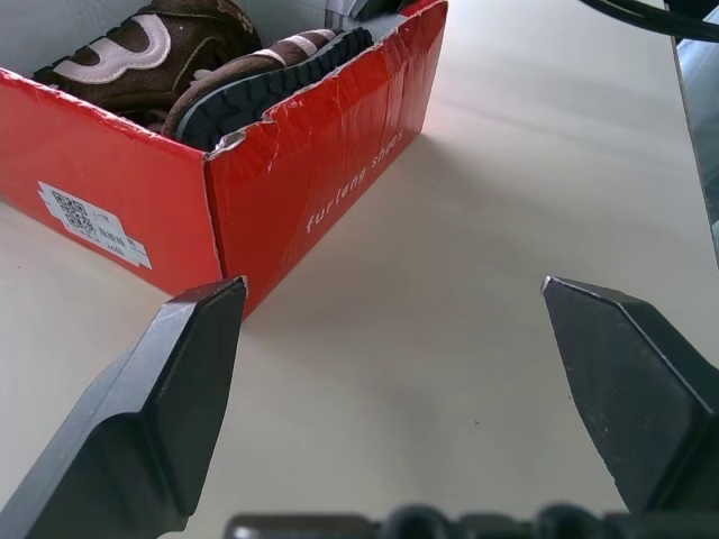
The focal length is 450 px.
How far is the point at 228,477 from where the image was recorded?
0.114 m

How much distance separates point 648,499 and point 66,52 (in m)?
0.227

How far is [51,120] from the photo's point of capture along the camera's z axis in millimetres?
114

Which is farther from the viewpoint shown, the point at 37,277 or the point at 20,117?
the point at 37,277

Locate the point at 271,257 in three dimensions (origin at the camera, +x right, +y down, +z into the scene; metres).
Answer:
(-0.028, -0.004, 0.143)

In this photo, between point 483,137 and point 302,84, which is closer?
point 302,84

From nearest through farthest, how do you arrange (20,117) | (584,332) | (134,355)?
(134,355)
(584,332)
(20,117)

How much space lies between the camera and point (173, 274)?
0.136m

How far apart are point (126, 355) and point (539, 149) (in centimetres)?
24.0

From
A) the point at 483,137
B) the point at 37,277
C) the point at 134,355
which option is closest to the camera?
the point at 134,355

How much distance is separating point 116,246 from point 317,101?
8.1 centimetres

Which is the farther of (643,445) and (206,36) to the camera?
(206,36)

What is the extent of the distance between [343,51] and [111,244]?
0.104m

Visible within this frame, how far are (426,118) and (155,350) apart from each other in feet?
0.740

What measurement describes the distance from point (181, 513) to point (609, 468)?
0.241ft

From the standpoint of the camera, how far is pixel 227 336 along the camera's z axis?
3.59 inches

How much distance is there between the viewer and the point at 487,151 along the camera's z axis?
0.791 feet

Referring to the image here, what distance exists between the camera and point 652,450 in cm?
6.7

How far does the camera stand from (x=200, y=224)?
0.359ft

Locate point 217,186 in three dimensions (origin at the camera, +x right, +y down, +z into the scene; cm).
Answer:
(-3.2, -1.9, 10.0)

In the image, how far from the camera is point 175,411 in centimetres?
6.5

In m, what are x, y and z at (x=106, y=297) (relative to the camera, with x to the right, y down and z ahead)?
(-0.086, 0.009, 0.149)

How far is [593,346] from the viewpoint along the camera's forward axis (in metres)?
0.083
